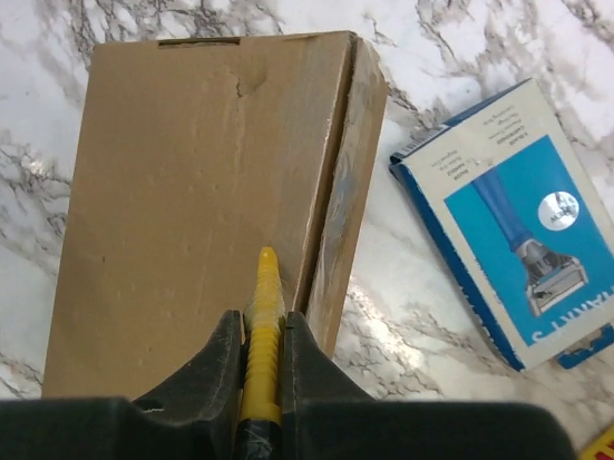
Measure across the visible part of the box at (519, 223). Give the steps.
Real size ≈ 21.5 cm
Endpoints: (457, 116), (594, 352)
Size in pixels = √((594 - 457)² + (352 - 116)²) = 273 px
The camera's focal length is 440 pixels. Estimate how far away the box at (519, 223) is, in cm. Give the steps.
Depth = focal length · real size / size in pixels = 440 · 21.5 / 273 = 34.7 cm
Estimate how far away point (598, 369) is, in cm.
36.6
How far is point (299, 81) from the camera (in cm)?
19.9
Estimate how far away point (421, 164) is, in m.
0.315
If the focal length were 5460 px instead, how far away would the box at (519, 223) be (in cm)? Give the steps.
Depth = focal length · real size / size in pixels = 5460 · 21.5 / 273 = 430.0 cm
